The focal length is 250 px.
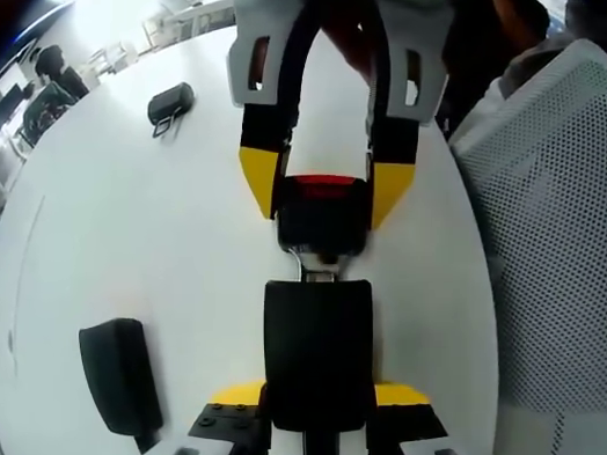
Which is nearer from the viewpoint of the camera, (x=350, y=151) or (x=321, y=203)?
(x=321, y=203)

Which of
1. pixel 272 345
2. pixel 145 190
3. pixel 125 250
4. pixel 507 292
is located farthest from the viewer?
pixel 145 190

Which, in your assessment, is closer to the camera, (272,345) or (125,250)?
(272,345)

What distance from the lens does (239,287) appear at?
5.39 inches

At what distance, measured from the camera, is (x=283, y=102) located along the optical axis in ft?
0.349

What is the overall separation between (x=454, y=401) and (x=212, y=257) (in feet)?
0.574

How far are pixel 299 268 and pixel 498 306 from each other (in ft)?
0.479

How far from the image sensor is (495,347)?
107 millimetres

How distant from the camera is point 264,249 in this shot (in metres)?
0.146

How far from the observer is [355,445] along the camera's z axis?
92 millimetres

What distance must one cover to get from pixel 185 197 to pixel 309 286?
0.398 feet

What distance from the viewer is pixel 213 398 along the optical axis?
74 mm

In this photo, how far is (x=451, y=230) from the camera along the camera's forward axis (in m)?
0.144

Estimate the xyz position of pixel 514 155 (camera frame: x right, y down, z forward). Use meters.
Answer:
(0.149, -0.060, 0.123)

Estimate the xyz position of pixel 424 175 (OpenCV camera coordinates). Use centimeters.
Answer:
(8.9, -4.1, 16.4)

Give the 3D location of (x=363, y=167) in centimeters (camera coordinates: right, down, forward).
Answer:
(4.2, -4.4, 16.9)

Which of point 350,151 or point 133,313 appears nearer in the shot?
point 133,313

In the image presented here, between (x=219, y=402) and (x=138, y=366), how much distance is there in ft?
0.263

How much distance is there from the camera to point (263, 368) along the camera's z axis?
0.116 m

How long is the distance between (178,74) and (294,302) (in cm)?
36.6

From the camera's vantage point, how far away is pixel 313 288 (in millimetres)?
106

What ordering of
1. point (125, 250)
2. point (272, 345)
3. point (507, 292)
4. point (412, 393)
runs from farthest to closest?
point (125, 250)
point (507, 292)
point (272, 345)
point (412, 393)

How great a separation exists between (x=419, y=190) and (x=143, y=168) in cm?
23.6
